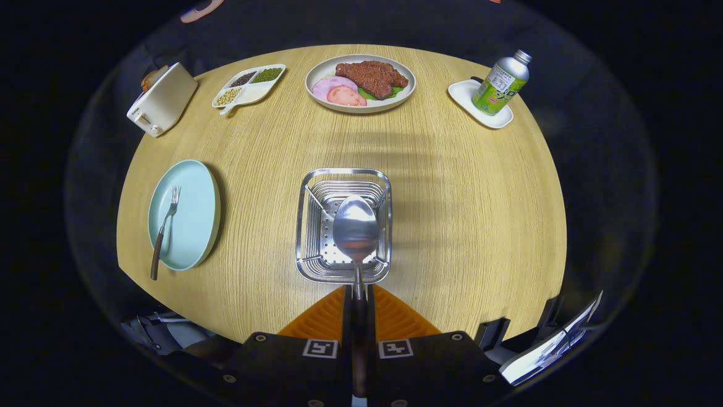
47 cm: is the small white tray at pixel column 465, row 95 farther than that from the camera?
No
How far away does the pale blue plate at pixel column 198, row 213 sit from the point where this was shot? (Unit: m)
~0.26 m
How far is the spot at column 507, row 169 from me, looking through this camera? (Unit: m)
~0.28 m
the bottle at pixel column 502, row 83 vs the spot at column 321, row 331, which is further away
The bottle at pixel column 502, row 83
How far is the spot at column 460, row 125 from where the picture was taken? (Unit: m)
~0.30 m
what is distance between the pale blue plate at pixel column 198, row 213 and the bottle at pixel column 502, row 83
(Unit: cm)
~57 cm
